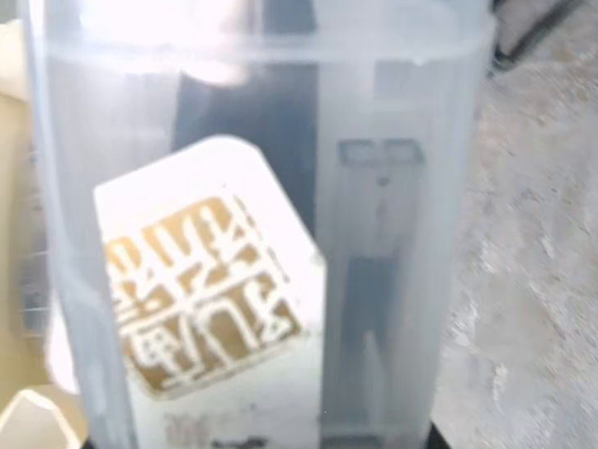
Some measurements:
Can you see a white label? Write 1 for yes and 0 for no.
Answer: 1
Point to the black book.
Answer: No black book in this image
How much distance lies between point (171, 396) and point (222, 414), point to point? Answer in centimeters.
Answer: 0.7 cm
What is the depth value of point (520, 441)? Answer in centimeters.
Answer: 40.5 cm
